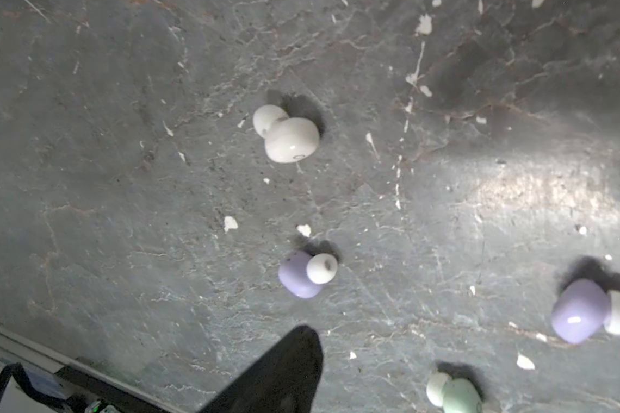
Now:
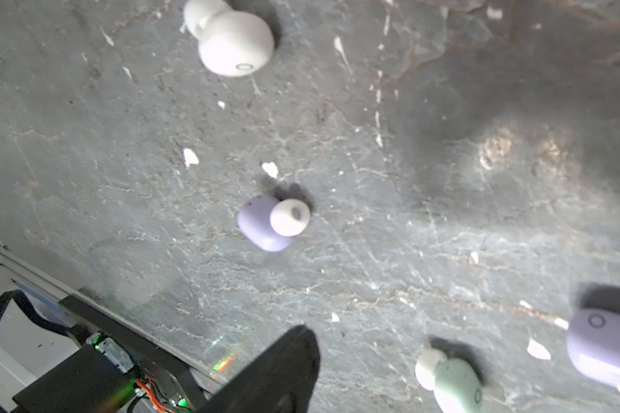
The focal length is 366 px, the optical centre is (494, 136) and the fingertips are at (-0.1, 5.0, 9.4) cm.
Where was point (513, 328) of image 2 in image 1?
[505, 346]
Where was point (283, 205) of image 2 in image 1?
[316, 258]
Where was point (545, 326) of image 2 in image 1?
[529, 341]
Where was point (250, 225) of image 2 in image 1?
[289, 277]
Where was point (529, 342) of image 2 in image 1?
[517, 356]
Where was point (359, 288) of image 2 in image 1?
[376, 325]
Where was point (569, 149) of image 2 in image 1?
[535, 207]
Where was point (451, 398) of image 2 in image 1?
[457, 412]
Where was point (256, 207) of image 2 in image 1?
[293, 261]
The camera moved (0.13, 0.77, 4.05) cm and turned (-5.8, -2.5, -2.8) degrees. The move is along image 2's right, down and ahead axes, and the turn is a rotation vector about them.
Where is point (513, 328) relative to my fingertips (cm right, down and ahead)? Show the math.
Same point in image 1: (505, 346)
Lens distortion: small, but non-square pixels can throw off triangulation
Depth: about 11.9 cm
Right of the camera: about 0.6 cm
Down from the camera: about 5.8 cm
From the fingertips = (right, down, depth) - fingertips = (0.6, 5.8, 11.9) - (-0.1, 5.0, 9.4) = (0.7, 0.8, 2.5) cm
Would closing now pinch that exact spot? no
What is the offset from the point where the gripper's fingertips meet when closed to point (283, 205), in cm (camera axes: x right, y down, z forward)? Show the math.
Same point in image 1: (316, 258)
Lens distortion: small
With the camera's turn undone = (316, 258) rotated by (5.8, 2.5, 2.8) degrees = (335, 208)
Disparity in x = 335 - 283 = 52 px
Pixels from centre = 335 - 494 = -159 px
Depth = (focal length * move right - pixels from centre * move ahead) / disparity = (366 * 0.13 - (-159) * 4.05) / 52 = (47.58 - (-643.95)) / 52 = 691.53 / 52 = 13.3 cm
Right of the camera: about -7.7 cm
Down from the camera: about 2.3 cm
From the fingertips = (right, down, depth) - fingertips = (-7.7, 2.3, 13.3) - (-0.1, 5.0, 9.4) = (-7.6, -2.7, 3.9) cm
Would closing now pinch that exact spot? no
